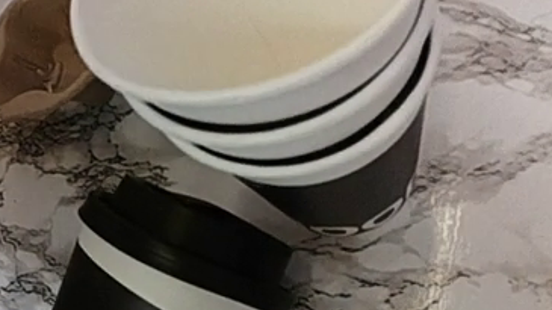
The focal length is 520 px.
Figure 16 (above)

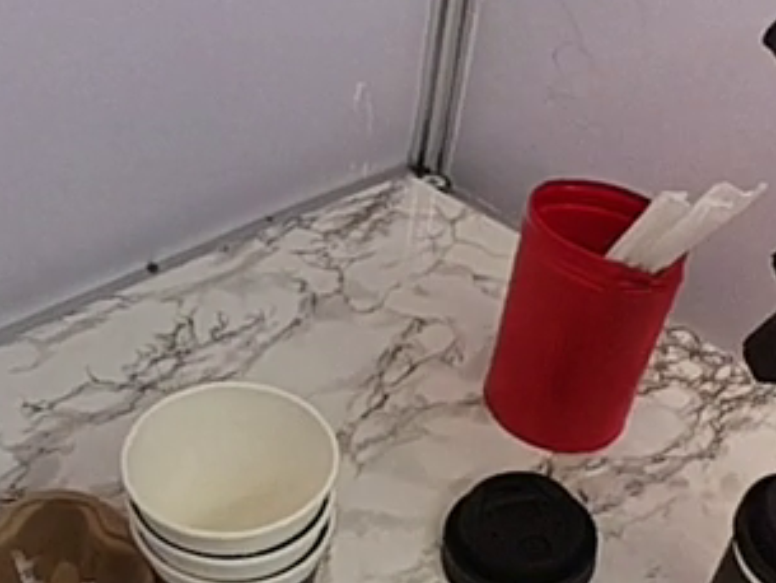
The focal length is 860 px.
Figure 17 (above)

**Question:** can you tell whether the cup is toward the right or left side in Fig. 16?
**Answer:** left

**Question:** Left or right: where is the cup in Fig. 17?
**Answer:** right

